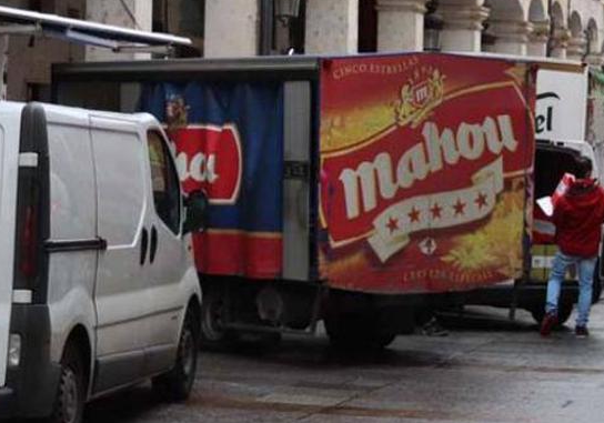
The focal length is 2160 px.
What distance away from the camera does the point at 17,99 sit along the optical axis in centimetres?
2594

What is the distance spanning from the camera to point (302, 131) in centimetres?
1715

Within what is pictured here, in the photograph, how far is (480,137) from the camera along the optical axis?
17.6 meters

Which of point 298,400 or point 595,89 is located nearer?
point 298,400

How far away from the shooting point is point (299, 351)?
18316 mm

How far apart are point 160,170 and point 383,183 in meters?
3.87

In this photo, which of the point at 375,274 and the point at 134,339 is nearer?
the point at 134,339

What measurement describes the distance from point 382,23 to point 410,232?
1684cm

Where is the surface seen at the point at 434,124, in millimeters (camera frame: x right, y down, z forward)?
(1064, -694, 17340)

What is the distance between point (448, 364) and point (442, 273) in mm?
740

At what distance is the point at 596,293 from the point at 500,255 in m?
4.56

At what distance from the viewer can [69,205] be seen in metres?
11.5

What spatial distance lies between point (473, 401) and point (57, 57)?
13066mm

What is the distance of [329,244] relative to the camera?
1699 cm

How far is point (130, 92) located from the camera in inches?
720

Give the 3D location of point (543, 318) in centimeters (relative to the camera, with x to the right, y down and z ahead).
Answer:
(235, 104, 2113)

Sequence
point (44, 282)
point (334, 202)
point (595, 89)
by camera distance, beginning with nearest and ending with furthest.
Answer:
point (44, 282) < point (334, 202) < point (595, 89)

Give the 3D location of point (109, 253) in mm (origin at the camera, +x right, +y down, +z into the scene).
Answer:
(-1088, 238, 12225)

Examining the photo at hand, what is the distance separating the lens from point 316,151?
55.9 feet

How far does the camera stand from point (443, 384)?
628 inches

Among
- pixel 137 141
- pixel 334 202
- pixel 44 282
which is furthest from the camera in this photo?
pixel 334 202

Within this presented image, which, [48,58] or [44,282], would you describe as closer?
[44,282]

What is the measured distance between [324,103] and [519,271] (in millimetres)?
2220
